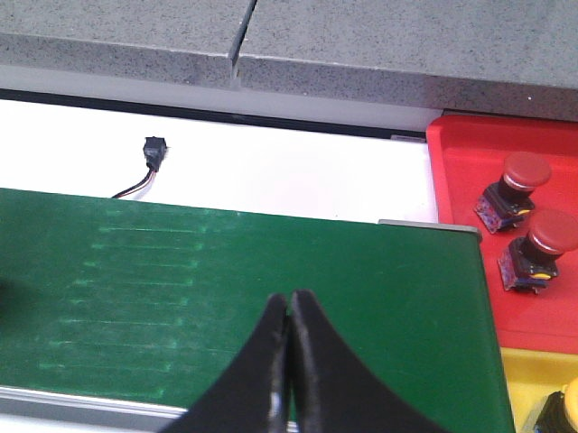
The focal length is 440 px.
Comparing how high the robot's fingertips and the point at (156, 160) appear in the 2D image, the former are lower.
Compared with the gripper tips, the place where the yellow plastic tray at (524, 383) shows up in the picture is lower.
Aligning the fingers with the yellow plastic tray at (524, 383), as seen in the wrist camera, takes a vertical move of 172 mm down.
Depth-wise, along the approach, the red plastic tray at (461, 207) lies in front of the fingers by 315 mm.
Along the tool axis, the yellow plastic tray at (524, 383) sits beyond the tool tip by 171 mm.
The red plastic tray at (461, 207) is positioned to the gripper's right.
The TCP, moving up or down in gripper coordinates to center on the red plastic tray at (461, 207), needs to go 85 mm down.
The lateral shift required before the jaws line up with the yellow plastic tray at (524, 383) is 174 mm right.
